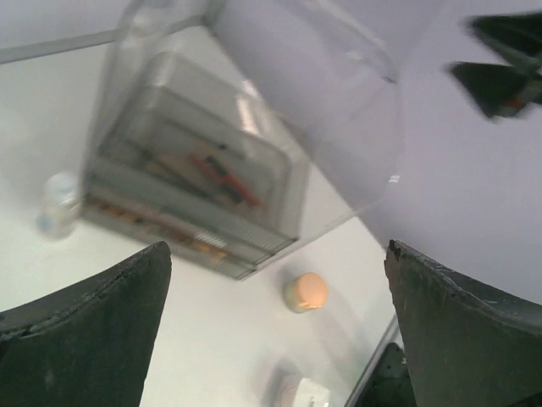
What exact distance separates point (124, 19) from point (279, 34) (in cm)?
29.1

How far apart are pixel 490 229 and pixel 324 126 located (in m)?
0.380

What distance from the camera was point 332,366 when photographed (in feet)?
1.889

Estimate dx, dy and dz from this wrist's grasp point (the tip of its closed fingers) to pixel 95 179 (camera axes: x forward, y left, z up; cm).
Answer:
(25.1, 19.4, 4.5)

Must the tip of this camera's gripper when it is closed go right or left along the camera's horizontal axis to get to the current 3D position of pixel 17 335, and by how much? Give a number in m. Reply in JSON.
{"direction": "left", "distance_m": 0.047}

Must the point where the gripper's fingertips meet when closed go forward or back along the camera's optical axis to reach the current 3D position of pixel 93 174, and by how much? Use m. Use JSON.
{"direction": "forward", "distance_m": 0.245}

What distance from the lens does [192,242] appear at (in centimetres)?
48.3

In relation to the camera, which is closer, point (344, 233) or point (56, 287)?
point (56, 287)

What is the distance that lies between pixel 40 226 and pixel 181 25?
19.06 inches

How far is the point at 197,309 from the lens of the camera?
1.662 ft

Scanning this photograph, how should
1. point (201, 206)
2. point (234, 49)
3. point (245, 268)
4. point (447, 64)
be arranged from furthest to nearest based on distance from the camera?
point (234, 49)
point (447, 64)
point (245, 268)
point (201, 206)

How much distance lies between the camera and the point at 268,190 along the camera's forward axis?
60.6cm

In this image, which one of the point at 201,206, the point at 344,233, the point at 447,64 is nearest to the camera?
the point at 201,206

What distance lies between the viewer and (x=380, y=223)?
0.809 meters

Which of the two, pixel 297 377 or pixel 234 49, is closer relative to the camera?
pixel 297 377

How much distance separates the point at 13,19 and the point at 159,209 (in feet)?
1.113

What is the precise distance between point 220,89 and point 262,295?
1.300 feet

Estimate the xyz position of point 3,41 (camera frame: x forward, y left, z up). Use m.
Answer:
(0.513, 0.371, 0.225)

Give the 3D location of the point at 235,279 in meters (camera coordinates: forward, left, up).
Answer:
(0.555, 0.053, -0.115)

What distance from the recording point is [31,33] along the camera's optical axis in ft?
1.746

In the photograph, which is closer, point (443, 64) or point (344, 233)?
point (443, 64)

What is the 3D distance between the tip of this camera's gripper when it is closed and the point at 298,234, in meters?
0.322

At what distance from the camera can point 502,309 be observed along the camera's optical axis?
0.249ft

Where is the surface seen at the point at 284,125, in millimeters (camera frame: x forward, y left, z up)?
(764, -30, 164)

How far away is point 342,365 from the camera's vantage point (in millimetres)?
587

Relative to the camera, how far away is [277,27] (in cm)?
73.0

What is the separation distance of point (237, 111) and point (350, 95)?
221 millimetres
